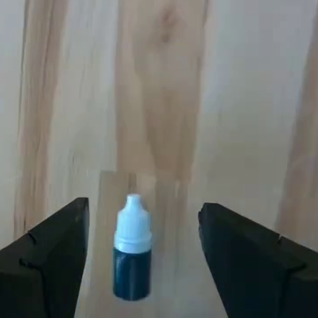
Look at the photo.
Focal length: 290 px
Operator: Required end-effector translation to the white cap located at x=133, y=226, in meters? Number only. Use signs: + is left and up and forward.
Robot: (0.004, -0.018, 0.019)
